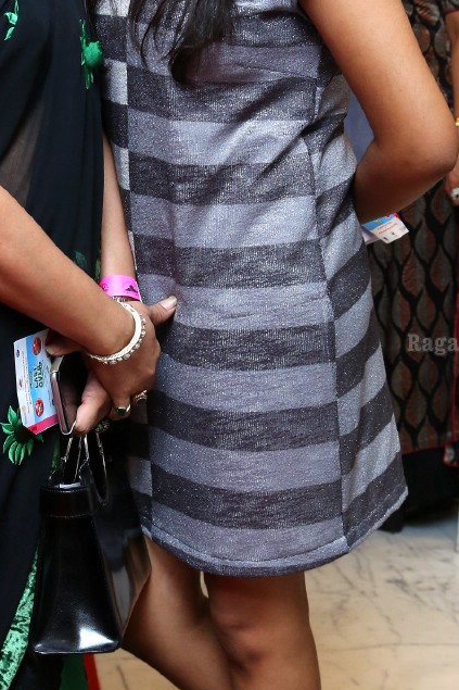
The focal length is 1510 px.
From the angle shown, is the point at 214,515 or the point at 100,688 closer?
the point at 214,515

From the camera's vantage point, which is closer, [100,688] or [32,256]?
[32,256]

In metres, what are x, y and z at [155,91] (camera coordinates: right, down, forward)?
(-0.08, -0.26, 1.53)

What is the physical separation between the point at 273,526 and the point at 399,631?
4.40 ft

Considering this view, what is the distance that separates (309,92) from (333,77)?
51mm

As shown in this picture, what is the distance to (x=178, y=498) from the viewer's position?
1.64 metres

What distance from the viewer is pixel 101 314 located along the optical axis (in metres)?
1.46

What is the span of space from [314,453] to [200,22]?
1.51ft

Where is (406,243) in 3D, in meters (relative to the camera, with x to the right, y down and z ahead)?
(0.37, -0.21, 3.19)

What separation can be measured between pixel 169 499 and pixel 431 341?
5.65 ft

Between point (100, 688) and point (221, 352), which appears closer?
point (221, 352)

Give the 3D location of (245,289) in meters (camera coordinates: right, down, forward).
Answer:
(0.02, -0.06, 1.54)

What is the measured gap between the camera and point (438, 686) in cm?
265

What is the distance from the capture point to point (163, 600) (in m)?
1.74

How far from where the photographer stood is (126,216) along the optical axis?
161cm

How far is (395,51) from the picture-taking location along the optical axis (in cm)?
145

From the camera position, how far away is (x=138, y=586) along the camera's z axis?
1.65 m

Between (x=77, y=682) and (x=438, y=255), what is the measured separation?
182cm

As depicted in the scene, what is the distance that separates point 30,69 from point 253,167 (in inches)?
9.7

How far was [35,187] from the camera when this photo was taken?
4.77 ft

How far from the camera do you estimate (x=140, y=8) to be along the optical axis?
59.6 inches
